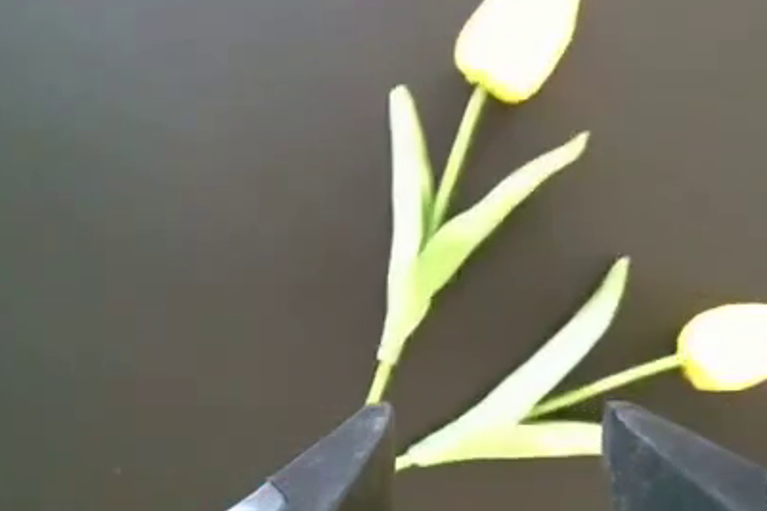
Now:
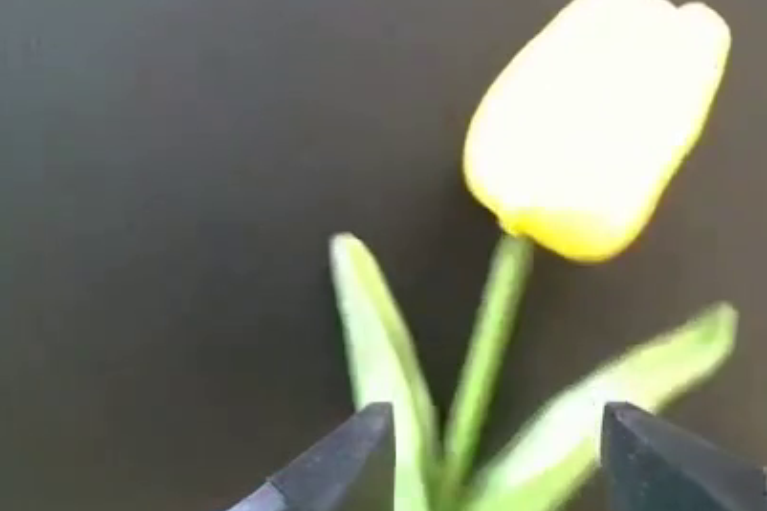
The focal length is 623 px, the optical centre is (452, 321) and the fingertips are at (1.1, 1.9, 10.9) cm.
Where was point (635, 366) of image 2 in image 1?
[536, 164]
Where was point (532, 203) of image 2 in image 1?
[484, 67]
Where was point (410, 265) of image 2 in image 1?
[427, 103]
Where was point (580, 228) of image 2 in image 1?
[509, 83]
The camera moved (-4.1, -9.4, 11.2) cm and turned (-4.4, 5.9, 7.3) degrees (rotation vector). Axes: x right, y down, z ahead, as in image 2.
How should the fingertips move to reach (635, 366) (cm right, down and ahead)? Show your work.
Match in image 1: (536, 164)
Lens distortion: small
Corrected for the turn = (536, 164) rotated by (4.4, -5.9, -7.3) degrees = (449, 108)
Shift in y = 108 − 366 = -258 px
Pixels from centre = 108 − 321 = -213 px
Depth = (focal length × move down − pixels from centre × move ahead) ÷ shift = (623 × (-9.4) − (-213) × 11.2) ÷ (-258) = (-5856.2 − (-2385.6)) ÷ (-258) = -3470.6 ÷ (-258) = 13.5 cm
Right of the camera = (x − centre x) × depth ÷ focal length = (635 − 452) × 13.5 ÷ 623 = 4.0 cm
Down from the camera = (y − centre y) × depth ÷ focal length = (366 − 321) × 13.5 ÷ 623 = 1.0 cm
Offset = (right, down, depth) − fingertips = (4.0, 1.0, 13.5) − (1.1, 1.9, 10.9) = (2.9, -0.9, 2.6) cm
Between the fingers? no
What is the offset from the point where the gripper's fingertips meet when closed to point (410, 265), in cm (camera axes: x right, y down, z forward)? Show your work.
Match in image 1: (427, 103)
Lens distortion: small
Corrected for the turn = (427, 103) rotated by (4.4, -5.9, -7.3) degrees = (329, 54)
Shift in y = 54 − 265 = -211 px
Pixels from centre = 54 − 321 = -267 px
Depth = (focal length × move down − pixels from centre × move ahead) ÷ shift = (623 × (-9.4) − (-267) × 11.2) ÷ (-211) = (-5856.2 − (-2990.4)) ÷ (-211) = -2865.8 ÷ (-211) = 13.6 cm
Right of the camera = (x − centre x) × depth ÷ focal length = (410 − 452) × 13.6 ÷ 623 = -0.9 cm
Down from the camera = (y − centre y) × depth ÷ focal length = (265 − 321) × 13.6 ÷ 623 = -1.2 cm
Offset = (right, down, depth) − fingertips = (-0.9, -1.2, 13.6) − (1.1, 1.9, 10.9) = (-2.0, -3.1, 2.7) cm
Between the fingers? no
